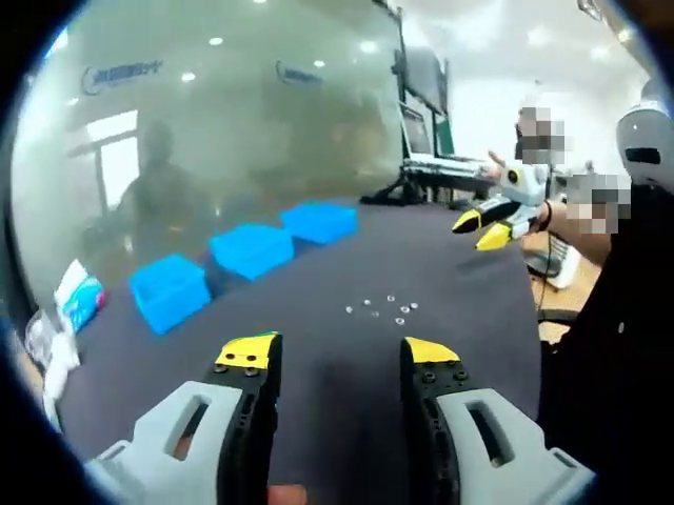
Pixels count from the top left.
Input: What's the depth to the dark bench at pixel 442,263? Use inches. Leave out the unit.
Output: 14.2
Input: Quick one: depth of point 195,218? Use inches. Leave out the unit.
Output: 19.4
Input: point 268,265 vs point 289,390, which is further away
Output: point 268,265
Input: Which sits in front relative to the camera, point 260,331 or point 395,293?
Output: point 260,331
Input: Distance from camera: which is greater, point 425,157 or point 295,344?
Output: point 425,157
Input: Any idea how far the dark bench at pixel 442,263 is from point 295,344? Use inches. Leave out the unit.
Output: 10.8
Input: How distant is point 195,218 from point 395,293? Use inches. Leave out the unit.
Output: 20.5
